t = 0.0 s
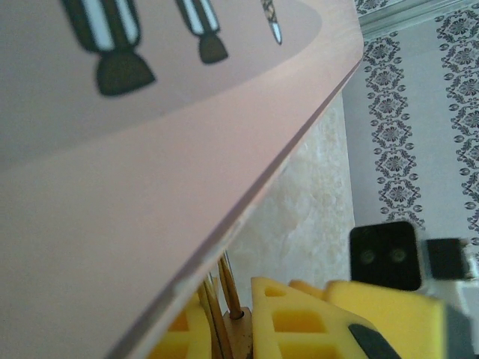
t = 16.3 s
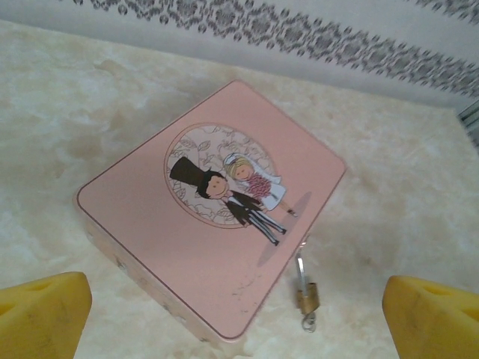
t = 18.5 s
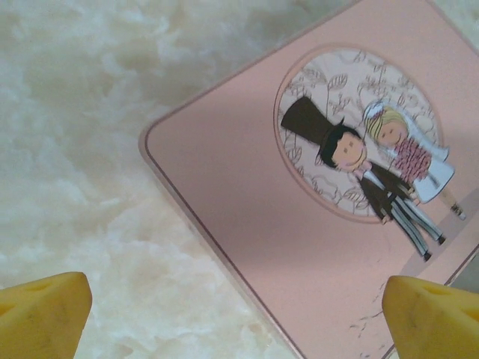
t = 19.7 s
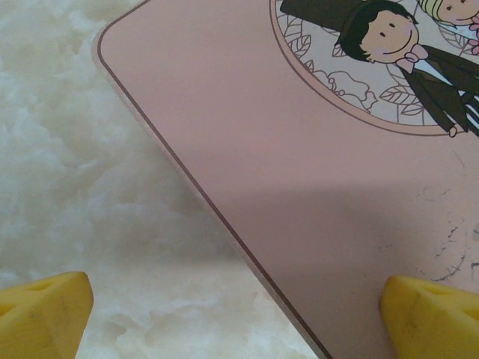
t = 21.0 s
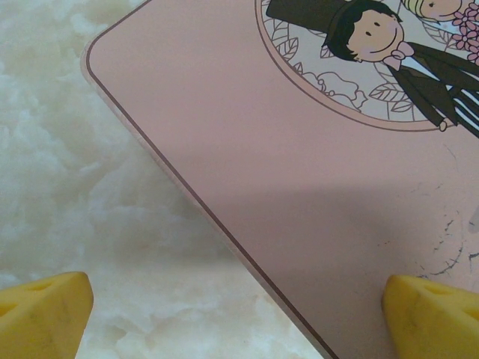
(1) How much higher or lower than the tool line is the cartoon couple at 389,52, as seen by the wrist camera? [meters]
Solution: Up: 0.068m.
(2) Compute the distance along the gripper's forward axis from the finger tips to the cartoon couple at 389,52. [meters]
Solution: Approx. 0.045m.
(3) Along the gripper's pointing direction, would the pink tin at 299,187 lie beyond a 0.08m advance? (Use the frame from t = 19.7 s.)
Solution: No.
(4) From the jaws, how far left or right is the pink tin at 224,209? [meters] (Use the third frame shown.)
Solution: Left: 0.006m.
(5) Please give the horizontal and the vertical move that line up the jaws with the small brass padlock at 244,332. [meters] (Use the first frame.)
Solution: Right: 0.002m, down: 0.003m.
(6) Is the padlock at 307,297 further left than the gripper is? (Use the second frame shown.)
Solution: No.
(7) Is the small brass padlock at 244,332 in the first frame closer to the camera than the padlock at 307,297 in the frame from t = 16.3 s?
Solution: Yes.
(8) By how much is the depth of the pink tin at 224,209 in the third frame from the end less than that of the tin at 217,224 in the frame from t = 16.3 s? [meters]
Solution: 0.105m.
